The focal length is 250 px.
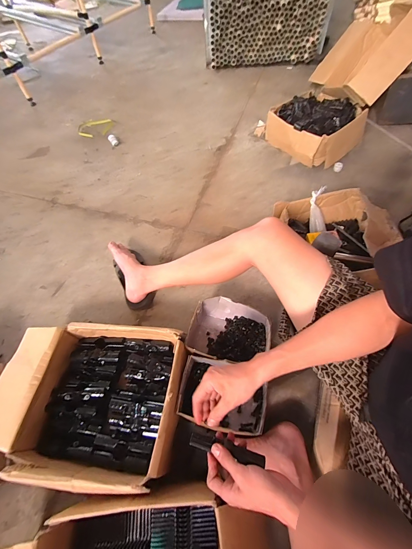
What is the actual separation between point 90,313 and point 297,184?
92.2cm

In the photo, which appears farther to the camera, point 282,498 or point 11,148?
point 11,148

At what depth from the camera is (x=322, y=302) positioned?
0.500 m

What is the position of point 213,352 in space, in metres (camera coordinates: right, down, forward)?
(0.020, 0.216, 0.700)

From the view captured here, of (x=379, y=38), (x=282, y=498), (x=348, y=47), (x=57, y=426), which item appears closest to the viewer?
(x=282, y=498)

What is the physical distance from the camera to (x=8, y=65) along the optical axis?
1.448m

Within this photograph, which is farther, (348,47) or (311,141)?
(348,47)

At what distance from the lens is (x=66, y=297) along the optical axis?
0.855 m

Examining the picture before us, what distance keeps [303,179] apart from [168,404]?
0.971 meters

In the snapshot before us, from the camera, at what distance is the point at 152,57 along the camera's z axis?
179.1 centimetres

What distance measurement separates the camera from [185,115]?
55.51 inches

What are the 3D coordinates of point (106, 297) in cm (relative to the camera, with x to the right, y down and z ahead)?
(-32.8, 7.7, 84.0)

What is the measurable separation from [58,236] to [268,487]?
1030mm

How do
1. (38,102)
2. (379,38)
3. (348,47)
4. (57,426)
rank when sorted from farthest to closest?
(38,102) → (348,47) → (379,38) → (57,426)

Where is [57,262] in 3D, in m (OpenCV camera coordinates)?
(-0.547, -0.043, 0.934)

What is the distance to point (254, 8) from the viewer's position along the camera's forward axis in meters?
1.388

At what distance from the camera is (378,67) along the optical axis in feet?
3.417

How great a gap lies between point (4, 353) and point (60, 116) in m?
1.378

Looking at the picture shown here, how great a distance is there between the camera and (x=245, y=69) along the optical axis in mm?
1586

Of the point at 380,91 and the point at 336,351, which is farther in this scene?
the point at 380,91

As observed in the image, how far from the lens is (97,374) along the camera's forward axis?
2.144 feet

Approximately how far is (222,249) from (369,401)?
423 millimetres

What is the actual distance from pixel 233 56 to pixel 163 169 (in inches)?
39.09
